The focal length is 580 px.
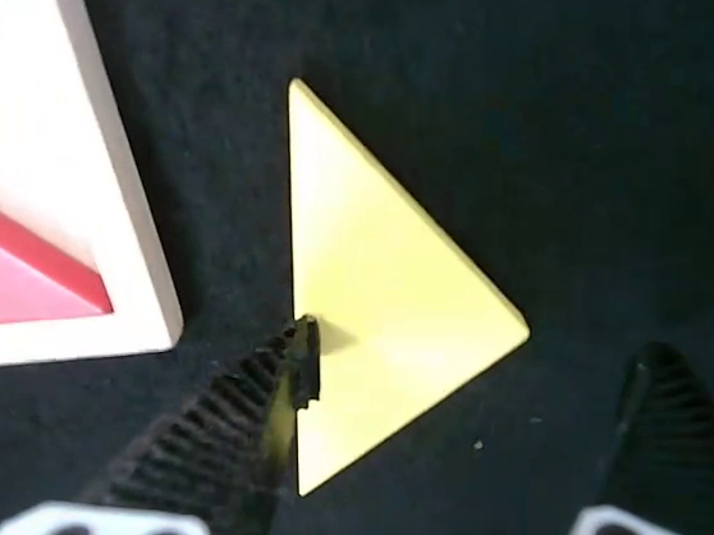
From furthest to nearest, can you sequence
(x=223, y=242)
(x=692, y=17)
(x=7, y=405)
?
(x=7, y=405) → (x=223, y=242) → (x=692, y=17)

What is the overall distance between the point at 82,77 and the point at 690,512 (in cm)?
11.5

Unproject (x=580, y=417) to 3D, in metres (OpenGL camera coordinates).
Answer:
(0.053, -0.036, -0.139)

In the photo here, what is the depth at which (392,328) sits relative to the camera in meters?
0.12

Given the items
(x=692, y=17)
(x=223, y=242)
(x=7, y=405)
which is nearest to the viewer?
(x=692, y=17)

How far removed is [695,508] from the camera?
3.12 inches

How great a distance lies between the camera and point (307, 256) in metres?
0.12

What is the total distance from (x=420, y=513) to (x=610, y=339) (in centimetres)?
6.8

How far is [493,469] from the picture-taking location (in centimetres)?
14.7

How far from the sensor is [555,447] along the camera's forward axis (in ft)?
0.47

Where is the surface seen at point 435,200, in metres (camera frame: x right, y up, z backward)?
(0.016, 0.013, -0.116)

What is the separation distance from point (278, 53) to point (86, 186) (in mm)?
44

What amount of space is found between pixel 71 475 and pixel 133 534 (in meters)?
0.09

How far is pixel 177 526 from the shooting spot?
0.08 metres

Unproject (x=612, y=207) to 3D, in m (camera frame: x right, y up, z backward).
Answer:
(0.051, 0.012, -0.116)

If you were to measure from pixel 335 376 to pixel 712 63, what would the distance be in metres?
0.10

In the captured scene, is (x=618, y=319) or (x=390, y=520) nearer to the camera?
(x=618, y=319)

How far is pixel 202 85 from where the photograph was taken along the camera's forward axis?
0.11m

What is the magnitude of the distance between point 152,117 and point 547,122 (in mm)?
74

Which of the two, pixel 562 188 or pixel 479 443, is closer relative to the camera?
pixel 562 188

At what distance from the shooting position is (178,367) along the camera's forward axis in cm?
13.6

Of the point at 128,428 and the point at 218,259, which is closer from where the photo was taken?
the point at 218,259

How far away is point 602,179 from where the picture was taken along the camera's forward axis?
11.3 centimetres
